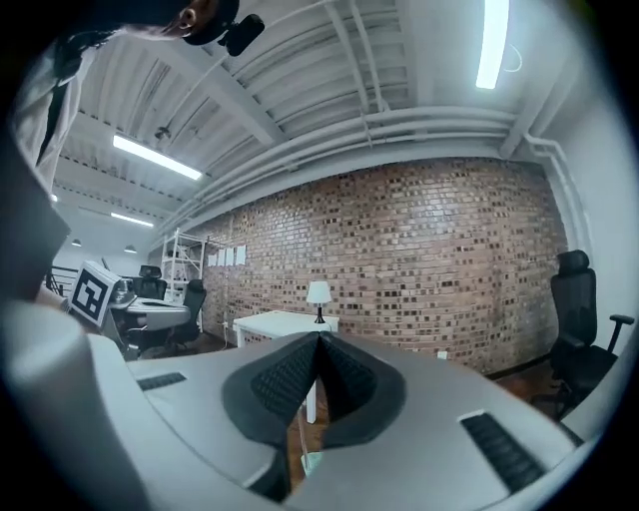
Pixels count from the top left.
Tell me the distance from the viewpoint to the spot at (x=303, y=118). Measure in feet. 4.4
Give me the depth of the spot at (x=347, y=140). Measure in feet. 4.1
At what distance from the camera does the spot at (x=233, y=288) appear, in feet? 6.7
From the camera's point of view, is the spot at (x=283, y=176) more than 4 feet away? yes
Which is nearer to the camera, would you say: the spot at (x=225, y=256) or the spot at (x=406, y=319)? spot at (x=406, y=319)
